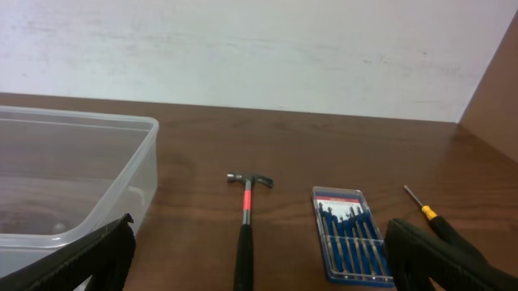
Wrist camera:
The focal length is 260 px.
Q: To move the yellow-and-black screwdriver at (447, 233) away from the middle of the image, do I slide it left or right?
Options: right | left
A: right
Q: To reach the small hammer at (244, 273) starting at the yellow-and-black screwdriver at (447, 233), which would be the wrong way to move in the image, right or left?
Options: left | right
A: right
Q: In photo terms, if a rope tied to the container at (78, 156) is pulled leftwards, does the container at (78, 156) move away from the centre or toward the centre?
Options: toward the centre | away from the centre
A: away from the centre
